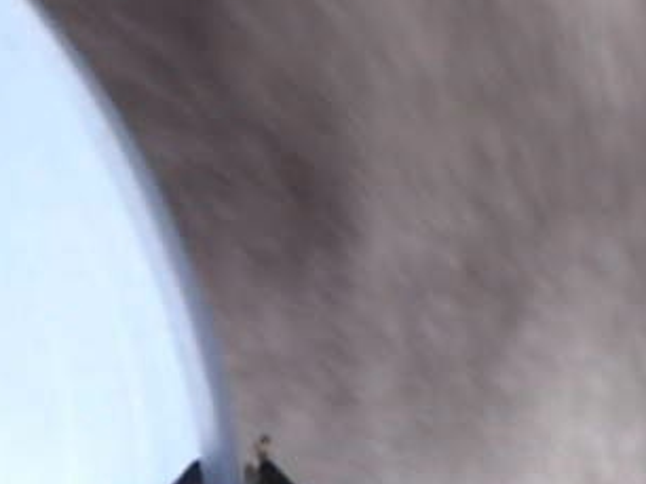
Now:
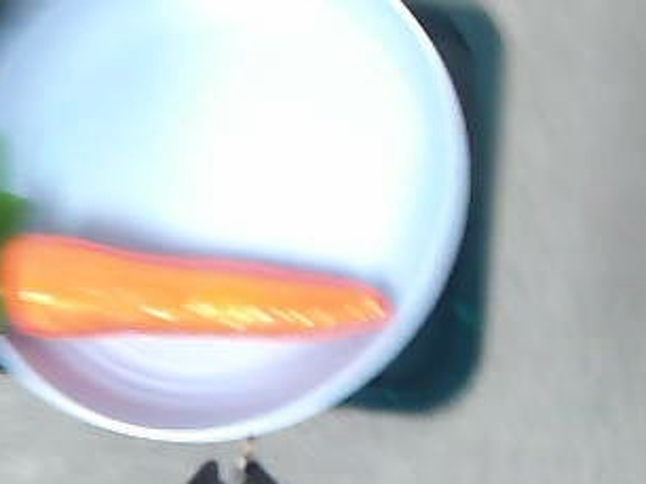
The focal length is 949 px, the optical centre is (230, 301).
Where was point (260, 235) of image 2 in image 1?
out of view
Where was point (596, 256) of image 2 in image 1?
out of view
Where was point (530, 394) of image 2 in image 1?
out of view
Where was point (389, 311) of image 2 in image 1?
out of view
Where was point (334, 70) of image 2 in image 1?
out of view
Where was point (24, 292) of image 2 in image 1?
out of view
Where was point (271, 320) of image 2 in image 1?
out of view
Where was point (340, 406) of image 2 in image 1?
out of view
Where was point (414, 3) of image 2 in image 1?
out of view
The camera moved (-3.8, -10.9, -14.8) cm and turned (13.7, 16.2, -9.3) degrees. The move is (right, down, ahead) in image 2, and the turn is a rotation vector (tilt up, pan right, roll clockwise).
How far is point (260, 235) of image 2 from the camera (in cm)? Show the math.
Match in image 1: out of view, so can't triangulate
Depth ≈ 36.4 cm
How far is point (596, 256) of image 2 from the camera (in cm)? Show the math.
Match in image 1: out of view, so can't triangulate
Depth ≈ 34.7 cm
